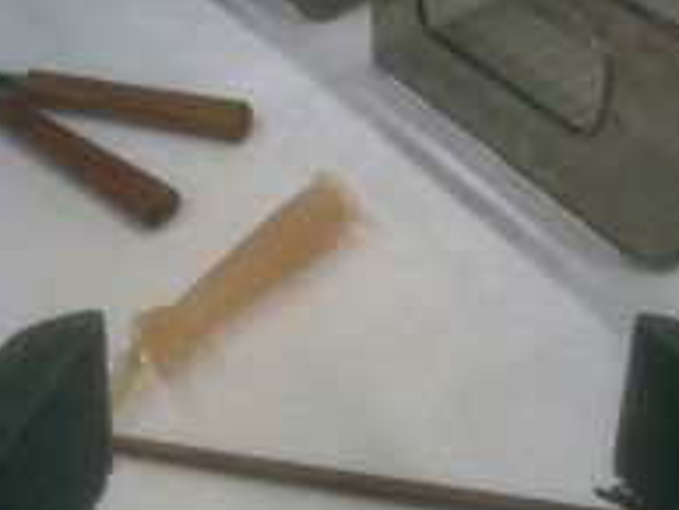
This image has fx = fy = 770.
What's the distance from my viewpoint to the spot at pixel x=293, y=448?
20.2 cm

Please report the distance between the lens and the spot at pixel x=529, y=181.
27.1 cm

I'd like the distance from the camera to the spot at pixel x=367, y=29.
33.9 cm

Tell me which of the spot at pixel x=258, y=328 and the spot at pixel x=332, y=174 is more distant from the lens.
the spot at pixel x=332, y=174

